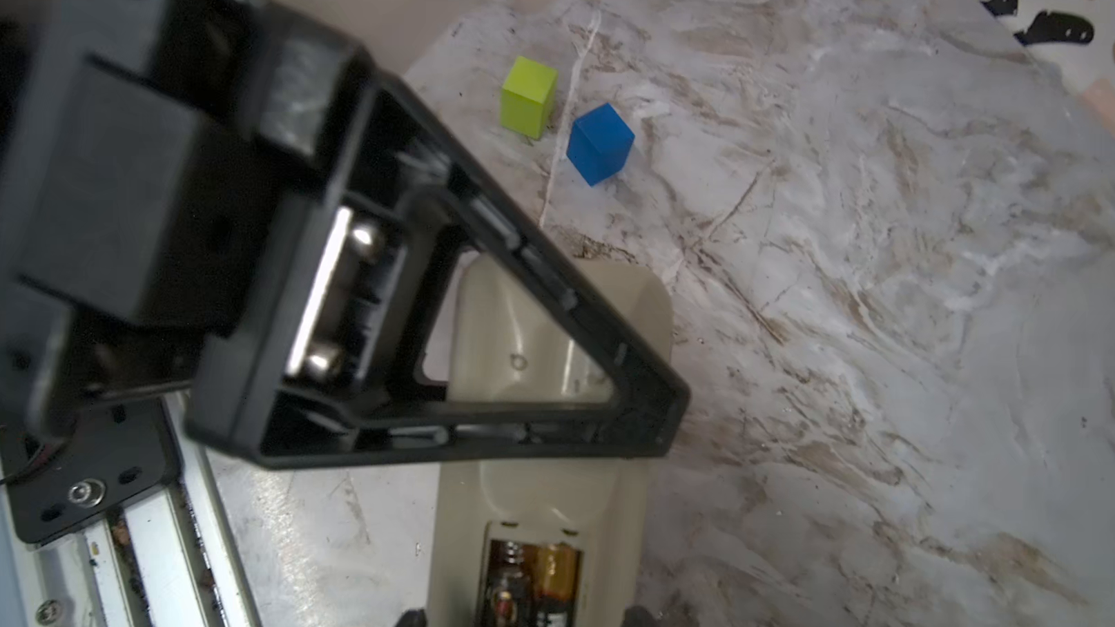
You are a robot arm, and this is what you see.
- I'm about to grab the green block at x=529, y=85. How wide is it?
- About 3.4 cm across.
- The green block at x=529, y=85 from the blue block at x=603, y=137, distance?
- approx 6.0 cm
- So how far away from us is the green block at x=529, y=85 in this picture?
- About 30.8 cm.
